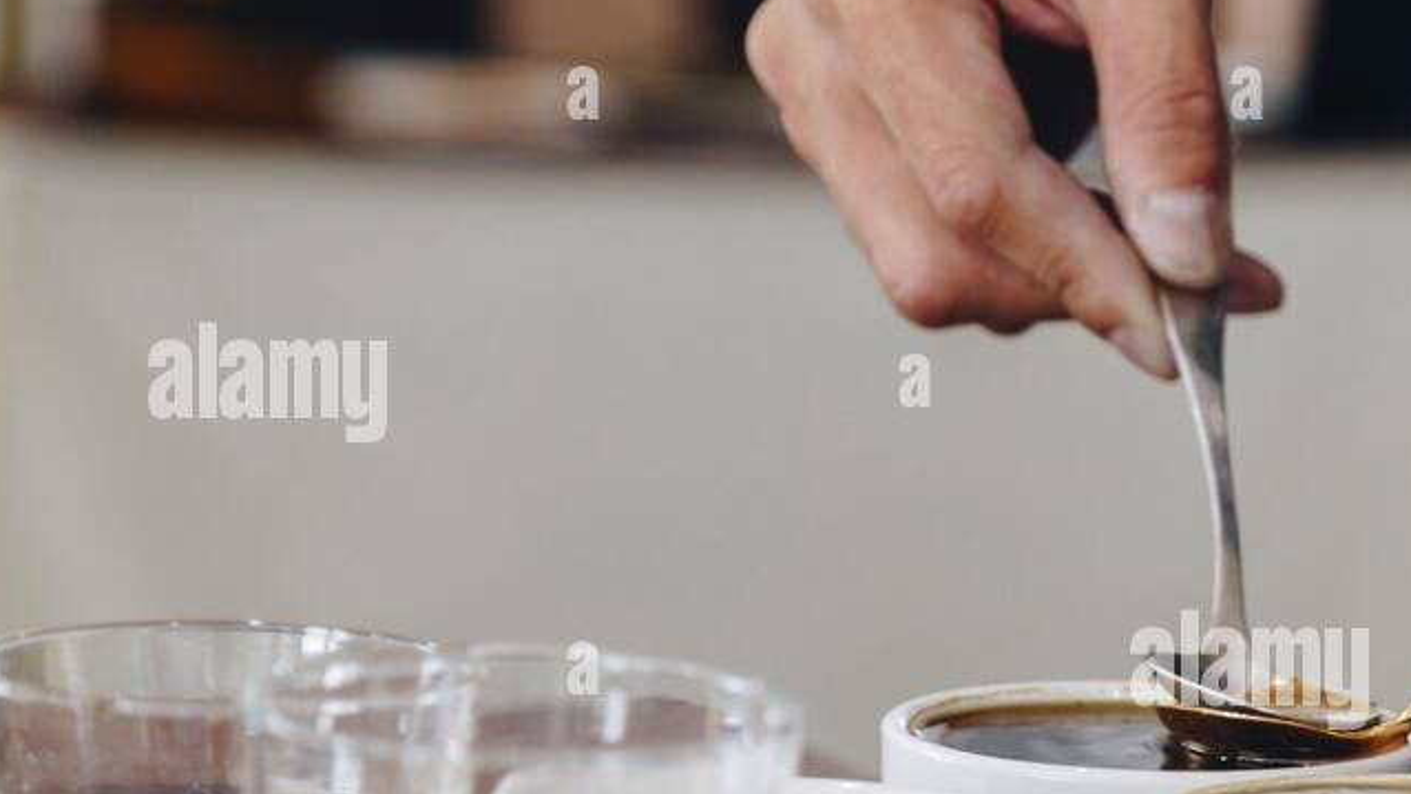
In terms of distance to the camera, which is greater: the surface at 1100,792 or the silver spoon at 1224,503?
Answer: Checking the surface at 1100,792 against the silver spoon at 1224,503, the farther from the camera turns out to be the silver spoon at 1224,503.
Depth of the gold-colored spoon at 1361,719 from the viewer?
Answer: Seen from the camera, the gold-colored spoon at 1361,719 lies at a depth of 897 millimetres.
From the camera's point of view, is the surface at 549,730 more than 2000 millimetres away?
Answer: No
